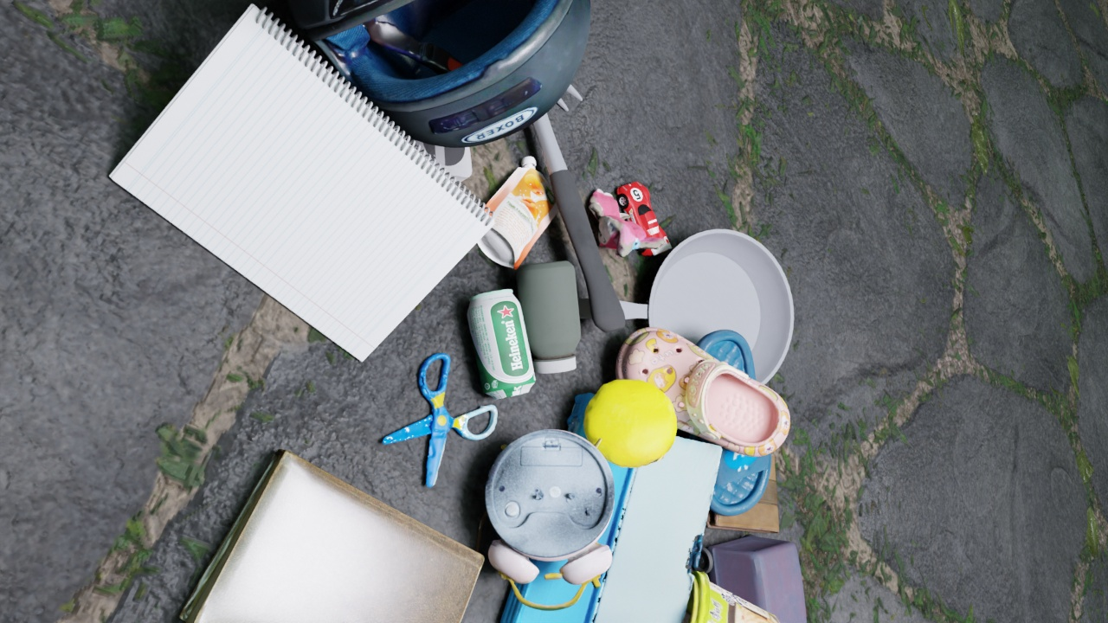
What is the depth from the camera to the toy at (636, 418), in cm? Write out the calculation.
Edge pixels: (583, 423), (677, 423)
Physical size parallel to the image plane ≈ 9.3 cm
Apparent size = 677 - 583 = 94 px
Focal length ≈ 790 px
Depth = focal length × physical size / apparent size = 790 × 9.3 / 94 = 78.2 cm
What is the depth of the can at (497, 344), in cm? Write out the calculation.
Edge pixels: (490, 291), (512, 396)
Physical size parallel to the image plane ≈ 10.4 cm
Apparent size = √((512 - 490)² + (396 - 291)²) = 107 px
Depth = focal length × physical size / apparent size = 790 × 10.4 / 107 = 76.8 cm
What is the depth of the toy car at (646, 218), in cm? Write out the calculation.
Edge pixels: (627, 183), (657, 255)
Physical size parallel to the image plane ≈ 9.2 cm
Apparent size = √((657 - 627)² + (255 - 183)²) = 78 px
Depth = focal length × physical size / apparent size = 790 × 9.2 / 78 = 93.2 cm
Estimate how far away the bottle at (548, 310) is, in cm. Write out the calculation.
Edge pixels: (544, 263), (556, 373)
Physical size parallel to the image plane ≈ 11.2 cm
Apparent size = √((556 - 544)² + (373 - 263)²) = 111 px
Depth = focal length × physical size / apparent size = 790 × 11.2 / 111 = 79.7 cm
